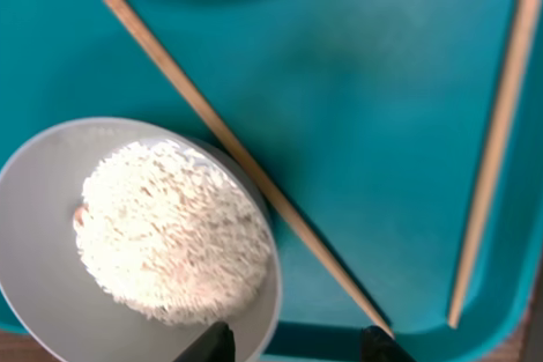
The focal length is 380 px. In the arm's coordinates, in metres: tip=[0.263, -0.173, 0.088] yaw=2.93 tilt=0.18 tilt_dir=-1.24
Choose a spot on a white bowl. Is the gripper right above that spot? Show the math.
White bowl: pixel (118, 347)
Where the gripper would land: (314, 224)
Gap right in the image ≈ -0.090 m
Gap up in the image ≈ -0.056 m
Image right, in the arm's axes = (cos(yaw), sin(yaw)) = (cos(2.93), sin(2.93)) = (-0.978, 0.210)
Image up, in the arm's axes = (-sin(yaw), cos(yaw)) = (-0.210, -0.978)
Move = gap right × image right + gap up × image up = -0.090 × (-0.978, 0.210) + (-0.056) × (-0.210, -0.978) = (0.100, 0.036) m
New position = tip + move = (0.263, -0.173) + (0.100, 0.036) = (0.363, -0.137) m
Length of the move = √(0.100² + 0.036²) = 0.106 m
Lined up (within 0.02 m)? 0.106 ≥ 0.02, so no
